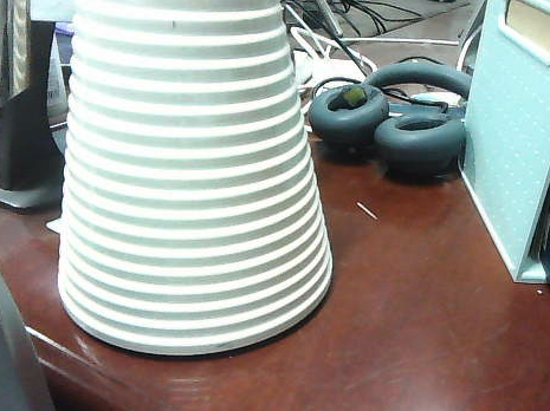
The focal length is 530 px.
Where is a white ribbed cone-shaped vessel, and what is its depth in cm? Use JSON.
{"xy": [191, 164], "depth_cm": 24.8}
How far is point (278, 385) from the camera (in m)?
0.268
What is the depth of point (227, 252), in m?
0.265
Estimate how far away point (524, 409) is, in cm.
27.3
